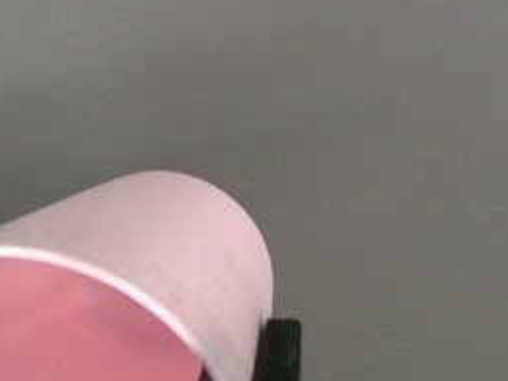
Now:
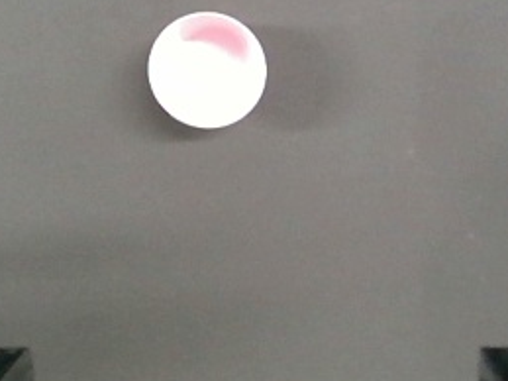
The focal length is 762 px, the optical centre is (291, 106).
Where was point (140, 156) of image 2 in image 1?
[331, 94]
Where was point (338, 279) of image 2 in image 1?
out of view
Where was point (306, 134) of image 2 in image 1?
[503, 40]
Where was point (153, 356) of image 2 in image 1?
[377, 280]
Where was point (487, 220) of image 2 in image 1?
out of view
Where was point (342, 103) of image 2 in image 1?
out of view
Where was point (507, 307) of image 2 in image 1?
out of view
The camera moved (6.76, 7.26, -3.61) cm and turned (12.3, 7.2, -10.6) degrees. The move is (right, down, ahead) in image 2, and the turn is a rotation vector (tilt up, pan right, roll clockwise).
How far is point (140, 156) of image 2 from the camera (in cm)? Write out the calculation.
Match in image 1: (331, 94)
Lens distortion: small
Corrected for the turn = (331, 94) rotated by (-12.3, -7.2, 10.6) degrees = (221, 258)
Parallax in y = 258 - 156 = 102 px
Pixels from centre = 258 - 106 = 152 px
Depth = (focal length * move down - pixels from centre * move ahead) / parallax = (762 * 7.26 - 152 * (-3.61)) / 102 = (5532.12 - (-548.72)) / 102 = 6080.84 / 102 = 59.6 cm
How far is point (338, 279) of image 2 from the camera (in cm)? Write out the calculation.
Match in image 1: out of view, so can't triangulate
Estimated depth ~ 61.6 cm
